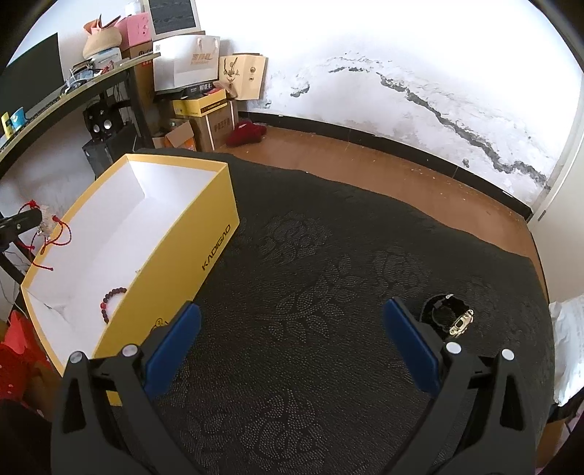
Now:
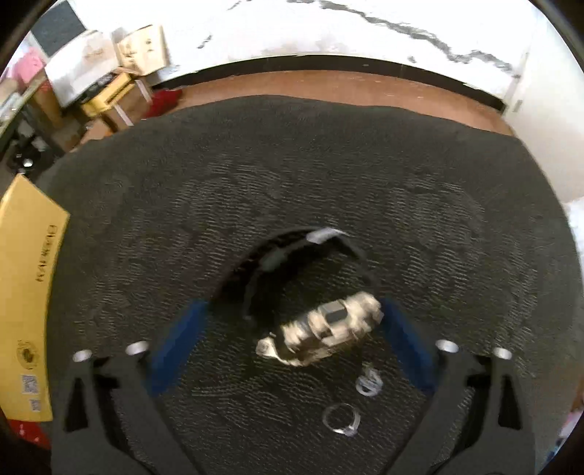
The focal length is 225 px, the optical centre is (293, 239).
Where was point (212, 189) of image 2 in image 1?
[392, 262]
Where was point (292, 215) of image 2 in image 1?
[429, 287]
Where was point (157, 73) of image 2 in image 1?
[247, 102]
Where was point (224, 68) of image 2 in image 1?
[309, 123]
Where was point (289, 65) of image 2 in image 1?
[365, 141]
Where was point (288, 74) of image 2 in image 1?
[363, 150]
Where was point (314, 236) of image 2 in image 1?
[446, 298]
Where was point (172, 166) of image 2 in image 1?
[360, 235]
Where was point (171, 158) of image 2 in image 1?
[358, 228]
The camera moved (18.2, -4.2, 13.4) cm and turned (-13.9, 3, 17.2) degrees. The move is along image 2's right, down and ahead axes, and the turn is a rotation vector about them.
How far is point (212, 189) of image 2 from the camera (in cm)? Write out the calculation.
Match in image 1: (392, 262)
Lens distortion: too large to triangulate
Depth by eye ~ 16.4 cm
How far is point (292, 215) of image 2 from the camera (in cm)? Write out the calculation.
Match in image 1: (429, 287)
Lens distortion: too large to triangulate
Depth by eye ~ 14.8 cm
